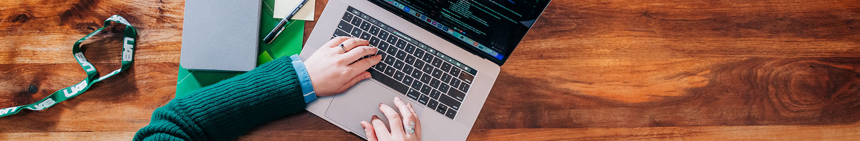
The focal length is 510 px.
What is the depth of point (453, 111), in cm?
96.4
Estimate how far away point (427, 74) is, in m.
0.957
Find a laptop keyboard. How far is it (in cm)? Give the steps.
Position in the image: (411, 64)
Edge pixels: (342, 17), (462, 98)
Size in the image = sqrt((462 - 342)^2 + (98 - 17)^2) = 145 px
True size ≈ 27.5 cm
Depth = focal length * true size / size in the image = 510 * 27.5 / 145 = 96.7 cm
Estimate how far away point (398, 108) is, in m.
0.955
